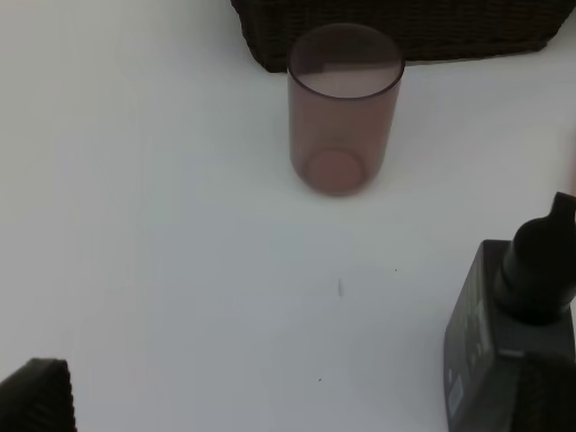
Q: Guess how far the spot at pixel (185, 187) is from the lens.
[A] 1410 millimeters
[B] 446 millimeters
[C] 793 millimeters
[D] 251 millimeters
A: [B] 446 millimeters
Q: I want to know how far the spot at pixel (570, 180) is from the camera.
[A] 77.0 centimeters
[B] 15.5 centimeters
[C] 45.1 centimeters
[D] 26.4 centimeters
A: [C] 45.1 centimeters
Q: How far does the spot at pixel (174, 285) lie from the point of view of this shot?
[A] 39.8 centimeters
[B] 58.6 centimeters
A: [A] 39.8 centimeters
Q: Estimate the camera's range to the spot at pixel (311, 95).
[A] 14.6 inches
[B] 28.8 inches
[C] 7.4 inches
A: [A] 14.6 inches
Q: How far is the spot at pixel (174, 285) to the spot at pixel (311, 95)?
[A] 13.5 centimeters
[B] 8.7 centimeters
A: [A] 13.5 centimeters
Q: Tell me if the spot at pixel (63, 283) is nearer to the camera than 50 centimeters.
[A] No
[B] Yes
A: [B] Yes
